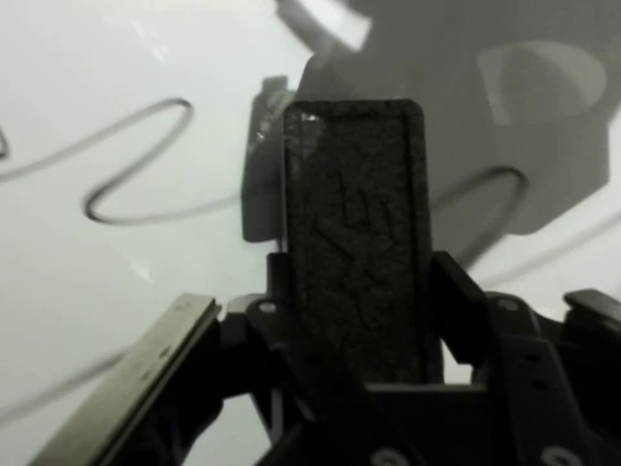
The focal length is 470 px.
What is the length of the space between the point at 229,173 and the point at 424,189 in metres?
0.081

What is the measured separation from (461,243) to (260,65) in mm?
118

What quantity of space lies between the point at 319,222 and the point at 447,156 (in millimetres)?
84

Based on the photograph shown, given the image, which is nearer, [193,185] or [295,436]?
[295,436]

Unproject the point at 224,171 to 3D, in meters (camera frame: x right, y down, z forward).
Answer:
(-0.037, -0.026, 0.200)

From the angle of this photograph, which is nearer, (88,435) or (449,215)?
(88,435)

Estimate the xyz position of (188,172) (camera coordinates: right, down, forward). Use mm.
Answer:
(-52, -26, 198)

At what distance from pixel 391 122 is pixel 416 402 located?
10.5 centimetres

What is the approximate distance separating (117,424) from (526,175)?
0.658ft

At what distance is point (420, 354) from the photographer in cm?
15.7

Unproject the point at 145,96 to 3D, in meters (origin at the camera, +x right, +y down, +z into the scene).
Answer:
(-0.069, -0.057, 0.194)

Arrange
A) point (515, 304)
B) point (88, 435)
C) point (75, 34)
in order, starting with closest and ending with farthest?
point (88, 435) < point (515, 304) < point (75, 34)

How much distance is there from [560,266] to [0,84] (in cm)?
25.7

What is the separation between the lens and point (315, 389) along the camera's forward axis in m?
0.087

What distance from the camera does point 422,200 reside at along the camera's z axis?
16.6 cm

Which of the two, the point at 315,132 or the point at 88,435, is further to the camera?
the point at 315,132

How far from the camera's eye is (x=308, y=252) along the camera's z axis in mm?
159

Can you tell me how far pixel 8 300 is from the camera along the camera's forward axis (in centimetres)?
19.3

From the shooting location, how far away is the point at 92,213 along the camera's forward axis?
194mm

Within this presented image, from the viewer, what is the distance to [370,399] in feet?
0.276

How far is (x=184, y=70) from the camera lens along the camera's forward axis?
19.4 centimetres

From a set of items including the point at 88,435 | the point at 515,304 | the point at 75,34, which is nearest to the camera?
the point at 88,435

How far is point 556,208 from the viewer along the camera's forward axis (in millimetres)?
225
